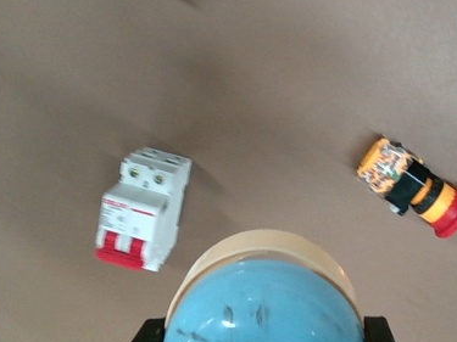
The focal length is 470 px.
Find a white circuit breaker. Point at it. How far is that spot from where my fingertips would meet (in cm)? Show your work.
Where the fingertips would meet: pixel (265, 336), depth ≈ 16.4 cm
White circuit breaker: pixel (140, 208), depth ≈ 29.7 cm
Forward = object depth - fingertip depth = 29.7 - 16.4 = 13.3 cm
Right of the fingertips ≈ -8.7 cm
Down from the fingertips ≈ -3.2 cm
Total distance = √(forward² + right² + down²) = √(13.3² + (-8.7)² + (-3.2)²) = 16.2 cm
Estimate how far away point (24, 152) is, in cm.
36.1
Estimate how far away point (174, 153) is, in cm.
35.1
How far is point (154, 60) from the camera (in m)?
0.333
